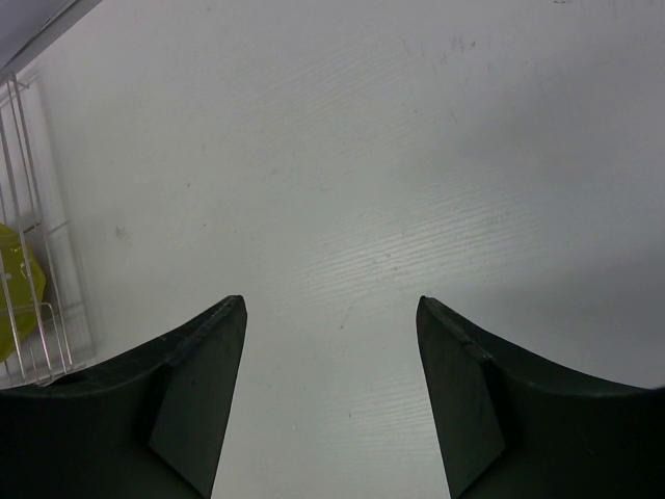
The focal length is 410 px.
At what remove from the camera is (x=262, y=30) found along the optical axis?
0.355 metres

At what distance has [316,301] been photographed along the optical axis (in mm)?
331

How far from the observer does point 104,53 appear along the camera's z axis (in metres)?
0.448

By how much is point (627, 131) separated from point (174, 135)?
36.9cm

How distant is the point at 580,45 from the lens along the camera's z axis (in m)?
0.250

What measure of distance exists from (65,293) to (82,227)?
8.4cm

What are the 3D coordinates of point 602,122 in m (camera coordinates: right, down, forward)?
(0.166, -0.076, 0.245)

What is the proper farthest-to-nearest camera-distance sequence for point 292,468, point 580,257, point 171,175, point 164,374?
point 171,175 > point 292,468 > point 580,257 > point 164,374

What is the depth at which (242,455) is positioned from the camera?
0.363m

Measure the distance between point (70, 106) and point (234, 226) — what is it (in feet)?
0.931

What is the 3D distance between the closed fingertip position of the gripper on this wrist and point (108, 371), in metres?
0.082

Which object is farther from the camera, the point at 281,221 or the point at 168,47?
the point at 168,47

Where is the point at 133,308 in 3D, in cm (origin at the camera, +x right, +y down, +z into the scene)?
(-20.4, 6.3, 42.6)

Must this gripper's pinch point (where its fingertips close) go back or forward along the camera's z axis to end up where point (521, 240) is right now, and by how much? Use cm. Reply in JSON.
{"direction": "forward", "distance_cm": 11.5}

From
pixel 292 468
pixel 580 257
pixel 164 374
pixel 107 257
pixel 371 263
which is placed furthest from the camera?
pixel 107 257

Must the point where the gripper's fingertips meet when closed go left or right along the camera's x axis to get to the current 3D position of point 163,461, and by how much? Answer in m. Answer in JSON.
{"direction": "left", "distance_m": 0.033}

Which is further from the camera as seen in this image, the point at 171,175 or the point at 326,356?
the point at 171,175

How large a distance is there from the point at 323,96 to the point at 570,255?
214 millimetres

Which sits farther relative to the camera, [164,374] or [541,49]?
[541,49]

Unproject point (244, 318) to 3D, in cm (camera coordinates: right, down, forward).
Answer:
(-3.1, 2.6, 14.9)

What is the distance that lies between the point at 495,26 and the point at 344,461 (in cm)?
33.5

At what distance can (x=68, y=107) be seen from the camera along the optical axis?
18.75 inches

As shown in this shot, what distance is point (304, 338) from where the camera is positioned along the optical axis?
1.100 feet

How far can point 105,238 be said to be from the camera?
446 millimetres

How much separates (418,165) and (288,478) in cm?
27.6

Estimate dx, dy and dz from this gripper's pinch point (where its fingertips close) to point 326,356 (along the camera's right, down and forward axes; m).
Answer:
(-0.002, 0.065, 0.177)

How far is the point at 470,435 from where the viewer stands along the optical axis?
0.299ft
